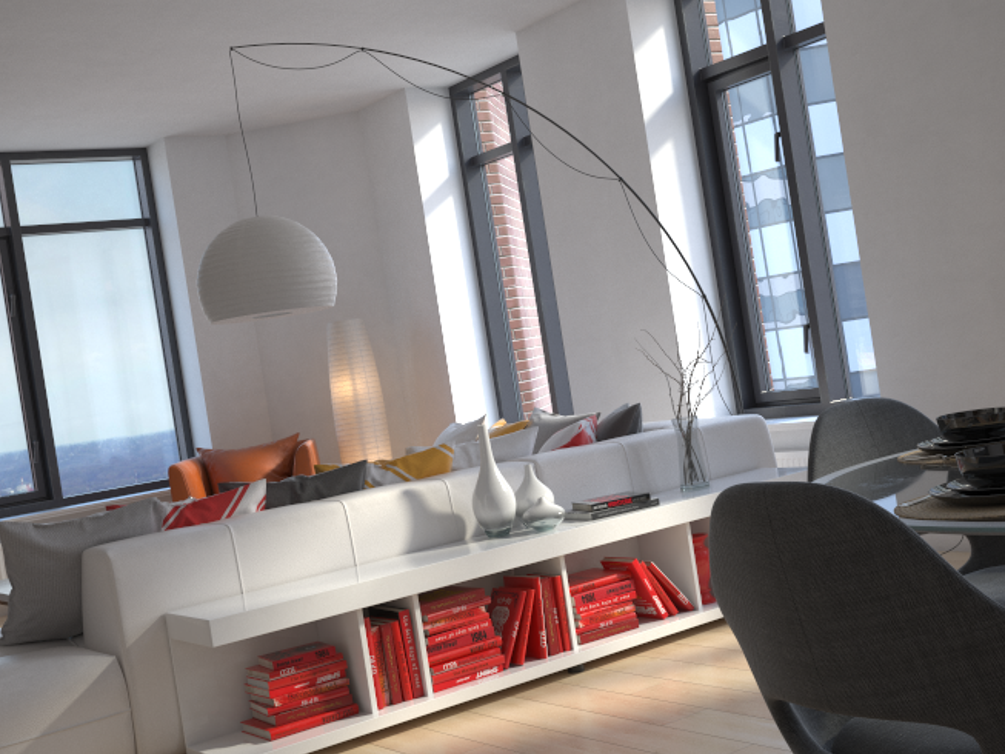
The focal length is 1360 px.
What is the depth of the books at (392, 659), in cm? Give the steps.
Opposite edges: (383, 616), (407, 700)
Real span ≈ 28.5 cm
Span in pixels = √((407 - 383)² + (700 - 616)²) = 87 px
Depth = focal length · real span / span in pixels = 1360 · 28.5 / 87 = 445.5 cm
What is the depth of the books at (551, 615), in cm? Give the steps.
Opposite edges: (548, 576), (558, 652)
Real span ≈ 27.2 cm
Span in pixels = √((558 - 548)² + (652 - 576)²) = 77 px
Depth = focal length · real span / span in pixels = 1360 · 27.2 / 77 = 480.4 cm
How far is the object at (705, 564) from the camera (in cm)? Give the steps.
Opposite edges: (699, 532), (707, 604)
Real span ≈ 27.6 cm
Span in pixels = √((707 - 699)² + (604 - 532)²) = 72 px
Depth = focal length · real span / span in pixels = 1360 · 27.6 / 72 = 521.3 cm
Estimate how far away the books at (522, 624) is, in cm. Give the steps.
Opposite edges: (508, 586), (520, 665)
Real span ≈ 27.7 cm
Span in pixels = √((520 - 508)² + (665 - 586)²) = 80 px
Depth = focal length · real span / span in pixels = 1360 · 27.7 / 80 = 470.9 cm
